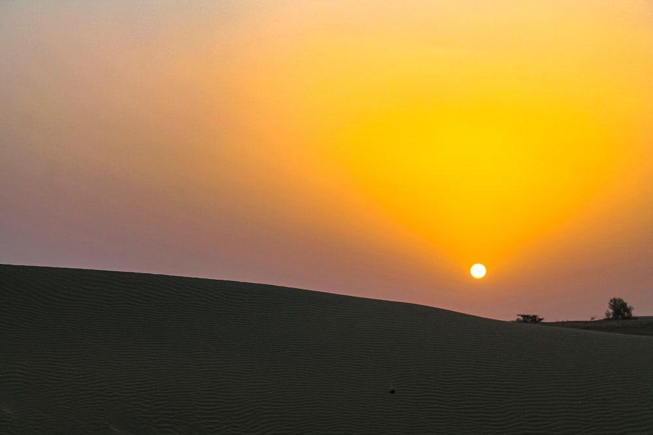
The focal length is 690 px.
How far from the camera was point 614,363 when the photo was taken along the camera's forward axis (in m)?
14.3

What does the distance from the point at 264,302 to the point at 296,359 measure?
5214 mm

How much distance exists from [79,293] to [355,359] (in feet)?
27.7

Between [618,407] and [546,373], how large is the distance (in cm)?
187

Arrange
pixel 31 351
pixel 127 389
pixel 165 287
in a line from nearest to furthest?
1. pixel 127 389
2. pixel 31 351
3. pixel 165 287

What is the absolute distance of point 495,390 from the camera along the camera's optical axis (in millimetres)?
12117

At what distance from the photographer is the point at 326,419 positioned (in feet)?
34.9

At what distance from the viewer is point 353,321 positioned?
55.5 ft

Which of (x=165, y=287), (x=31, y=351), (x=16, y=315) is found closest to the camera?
(x=31, y=351)

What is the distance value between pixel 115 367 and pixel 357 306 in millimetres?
7875

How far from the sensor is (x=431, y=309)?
1948 cm

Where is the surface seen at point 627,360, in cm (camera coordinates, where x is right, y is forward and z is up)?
(643, 1467, -307)

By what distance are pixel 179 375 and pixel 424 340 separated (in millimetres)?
5695

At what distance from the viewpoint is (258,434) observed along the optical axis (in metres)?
10.0

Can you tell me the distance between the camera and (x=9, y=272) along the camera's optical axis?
63.5 feet

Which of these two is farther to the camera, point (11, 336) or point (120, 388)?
point (11, 336)

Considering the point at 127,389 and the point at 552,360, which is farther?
the point at 552,360

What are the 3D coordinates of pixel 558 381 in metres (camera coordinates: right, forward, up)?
(4.31, 12.74, -3.04)

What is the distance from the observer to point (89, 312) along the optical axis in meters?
16.8

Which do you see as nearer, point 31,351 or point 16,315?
point 31,351

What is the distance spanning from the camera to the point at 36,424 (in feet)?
32.7

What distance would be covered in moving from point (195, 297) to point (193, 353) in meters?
4.85

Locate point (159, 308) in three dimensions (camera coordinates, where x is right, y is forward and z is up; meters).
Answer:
(-4.23, 17.38, -2.30)
